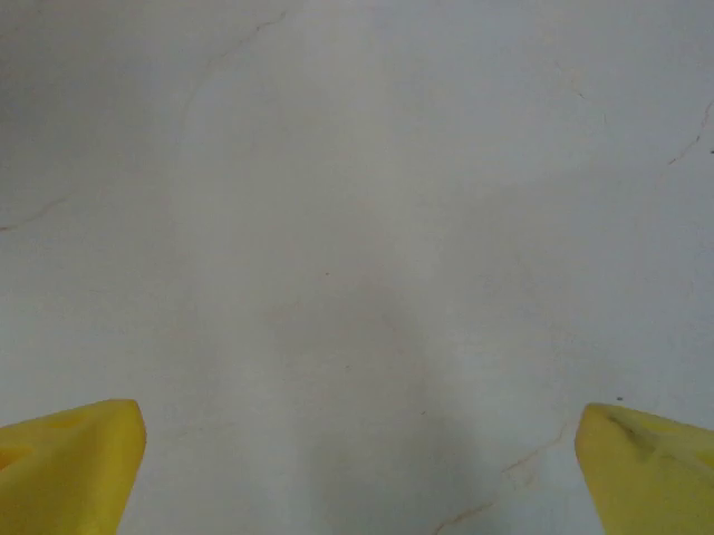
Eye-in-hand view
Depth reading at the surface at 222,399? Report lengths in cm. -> 18.2
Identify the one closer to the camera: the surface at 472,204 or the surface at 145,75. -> surface at 472,204
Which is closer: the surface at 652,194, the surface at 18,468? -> surface at 18,468
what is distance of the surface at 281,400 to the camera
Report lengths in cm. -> 17.8
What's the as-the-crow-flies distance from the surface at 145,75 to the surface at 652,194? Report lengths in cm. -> 28.4
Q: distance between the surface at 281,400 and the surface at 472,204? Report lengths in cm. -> 11.8
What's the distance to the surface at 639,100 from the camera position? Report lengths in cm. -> 20.2
